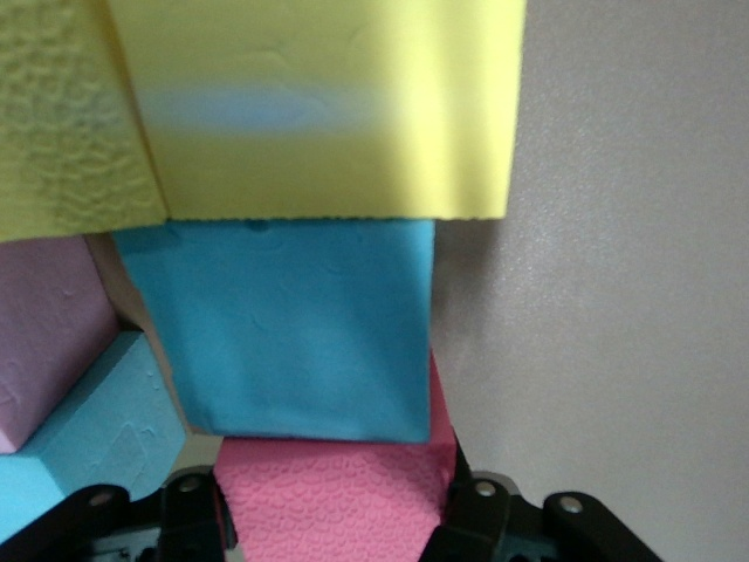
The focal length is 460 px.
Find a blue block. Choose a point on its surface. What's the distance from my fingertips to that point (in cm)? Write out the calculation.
Where the fingertips would meet: pixel (349, 457), depth: about 16.4 cm
Blue block: pixel (293, 322), depth: about 9.2 cm
Ahead = object depth - fingertip depth = 9.2 - 16.4 = -7.2 cm
Right of the fingertips: about -0.7 cm
Down from the fingertips: about -5.5 cm
Distance = sqrt(ahead^2 + right^2 + down^2) = sqrt((-7.2)^2 + (-0.7)^2 + (-5.5)^2) = 9.1 cm
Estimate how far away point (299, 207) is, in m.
0.078
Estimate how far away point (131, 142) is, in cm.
7.3
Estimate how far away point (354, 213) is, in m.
0.078
